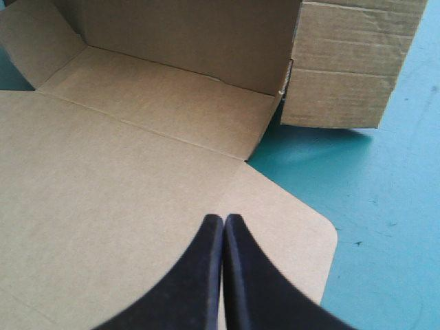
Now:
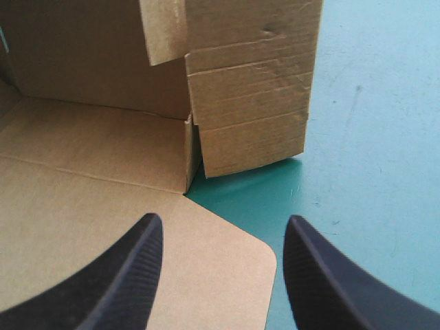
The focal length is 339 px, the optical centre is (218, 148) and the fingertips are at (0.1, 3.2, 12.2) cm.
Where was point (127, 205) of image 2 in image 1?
[189, 163]
